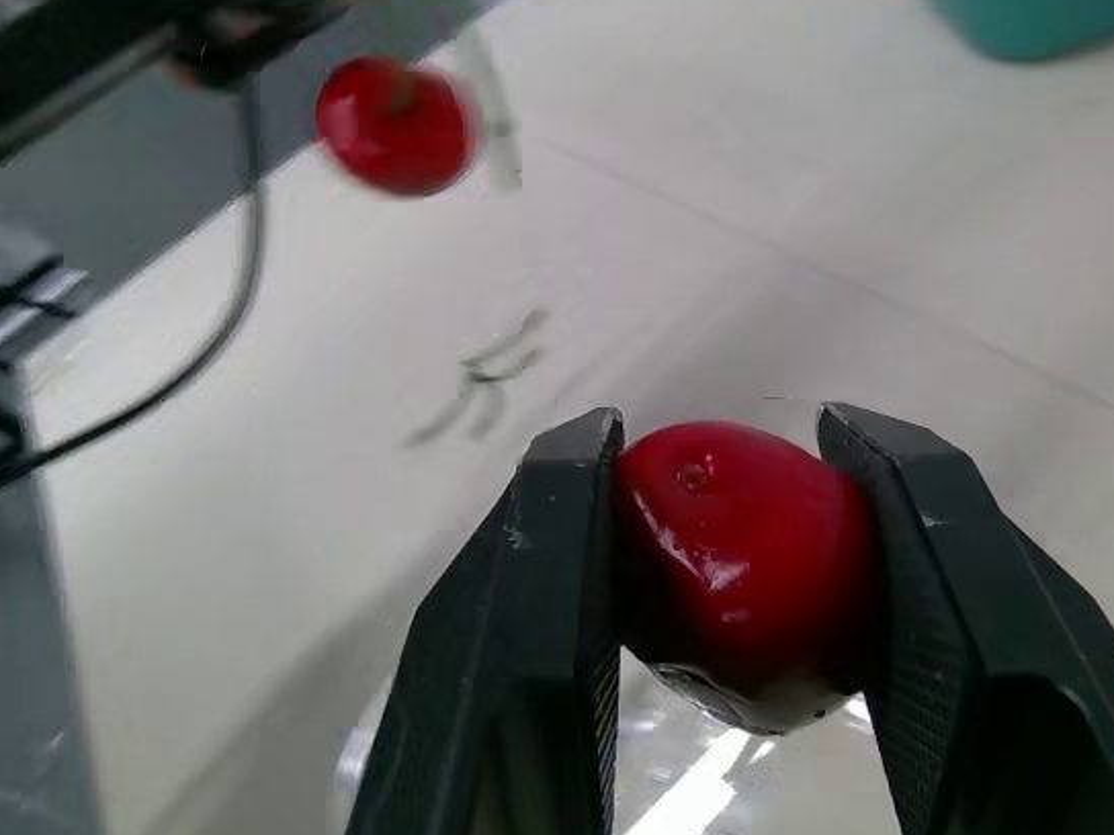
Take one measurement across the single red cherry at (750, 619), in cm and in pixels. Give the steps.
Physical span ≈ 3.0 cm
Edges: (750, 426), (750, 731)
Apparent span = 731 - 426 = 305 px
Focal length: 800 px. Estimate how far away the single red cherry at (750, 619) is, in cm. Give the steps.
Distance = focal length · physical span / apparent span = 800 · 3.0 / 305 = 7.9 cm
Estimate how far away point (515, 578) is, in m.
0.06
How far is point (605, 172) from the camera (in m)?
0.50
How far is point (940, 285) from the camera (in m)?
0.34
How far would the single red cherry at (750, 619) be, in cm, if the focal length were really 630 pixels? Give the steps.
Distance = focal length · physical span / apparent span = 630 · 3.0 / 305 = 6.2 cm
